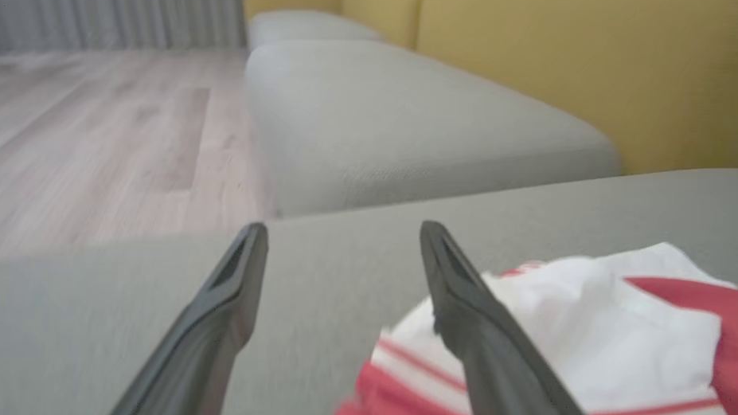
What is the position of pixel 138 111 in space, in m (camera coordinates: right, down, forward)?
(-1.053, -0.439, 1.698)

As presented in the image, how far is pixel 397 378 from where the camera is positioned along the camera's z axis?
0.553ft

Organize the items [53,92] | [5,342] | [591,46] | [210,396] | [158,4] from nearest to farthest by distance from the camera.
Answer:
[210,396] < [5,342] < [591,46] < [53,92] < [158,4]

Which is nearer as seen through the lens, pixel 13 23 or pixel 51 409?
pixel 51 409

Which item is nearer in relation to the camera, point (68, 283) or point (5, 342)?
point (5, 342)

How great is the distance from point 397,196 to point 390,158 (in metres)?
0.057

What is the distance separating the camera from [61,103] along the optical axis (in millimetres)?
1755

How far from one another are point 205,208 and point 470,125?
761 millimetres

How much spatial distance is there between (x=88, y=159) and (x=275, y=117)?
86.4cm

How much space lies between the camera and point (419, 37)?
5.113 ft

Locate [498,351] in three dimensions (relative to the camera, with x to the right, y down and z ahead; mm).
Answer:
(23, 26, 72)

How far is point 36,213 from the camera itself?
986 millimetres

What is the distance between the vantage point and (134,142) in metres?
1.404

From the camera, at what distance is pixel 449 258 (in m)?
0.096

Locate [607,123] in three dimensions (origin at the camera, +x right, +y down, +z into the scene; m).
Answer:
(0.467, -0.166, 0.786)

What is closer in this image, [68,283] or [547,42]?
[68,283]

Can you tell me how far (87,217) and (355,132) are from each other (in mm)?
834

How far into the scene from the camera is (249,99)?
1.237 meters

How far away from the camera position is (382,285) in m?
0.279

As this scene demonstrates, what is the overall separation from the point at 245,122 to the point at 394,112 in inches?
45.93

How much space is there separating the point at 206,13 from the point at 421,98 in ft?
10.120

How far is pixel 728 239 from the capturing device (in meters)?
0.357

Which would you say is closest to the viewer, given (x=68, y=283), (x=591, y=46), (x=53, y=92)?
(x=68, y=283)
